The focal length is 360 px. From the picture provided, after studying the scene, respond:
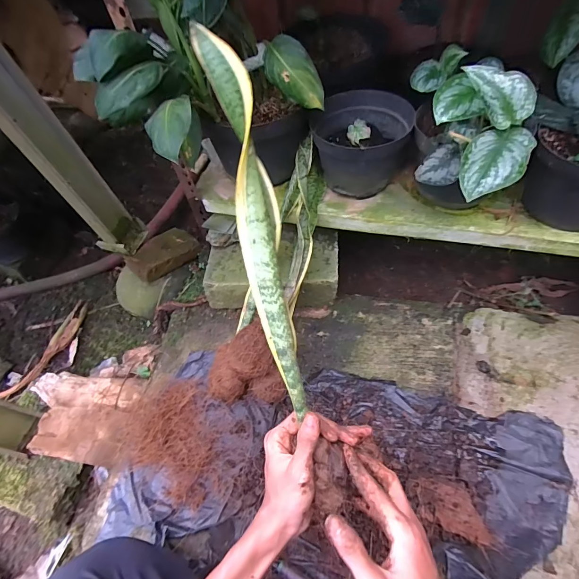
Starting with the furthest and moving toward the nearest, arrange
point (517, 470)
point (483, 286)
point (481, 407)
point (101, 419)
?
point (483, 286)
point (101, 419)
point (481, 407)
point (517, 470)

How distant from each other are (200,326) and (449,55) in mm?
625

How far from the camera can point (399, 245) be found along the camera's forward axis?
0.93m

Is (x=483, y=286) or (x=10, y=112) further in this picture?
(x=483, y=286)

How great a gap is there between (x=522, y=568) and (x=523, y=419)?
0.683ft

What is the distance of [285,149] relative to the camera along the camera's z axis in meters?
0.63

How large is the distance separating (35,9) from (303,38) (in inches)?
23.82

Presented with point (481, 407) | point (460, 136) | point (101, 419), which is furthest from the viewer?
point (101, 419)

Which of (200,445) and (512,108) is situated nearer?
(512,108)

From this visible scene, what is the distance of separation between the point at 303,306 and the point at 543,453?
0.46 meters

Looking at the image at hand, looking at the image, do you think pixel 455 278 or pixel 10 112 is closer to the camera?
pixel 10 112

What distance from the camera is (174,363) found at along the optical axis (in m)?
0.69

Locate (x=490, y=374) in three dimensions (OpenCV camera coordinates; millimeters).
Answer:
(346, 147, 612)

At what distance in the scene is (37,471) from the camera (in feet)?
2.02

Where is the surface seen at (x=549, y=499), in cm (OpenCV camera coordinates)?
(36.7, 29.7, 50.3)

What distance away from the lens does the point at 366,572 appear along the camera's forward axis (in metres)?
0.27

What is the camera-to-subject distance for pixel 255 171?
0.33m

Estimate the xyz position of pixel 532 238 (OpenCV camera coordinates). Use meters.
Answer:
(0.397, -0.083, 0.580)

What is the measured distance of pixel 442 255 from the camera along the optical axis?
88.4 cm

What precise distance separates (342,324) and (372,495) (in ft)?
1.35

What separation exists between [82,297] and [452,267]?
3.142 feet

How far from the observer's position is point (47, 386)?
68.9cm

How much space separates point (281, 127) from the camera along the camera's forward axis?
0.59 m
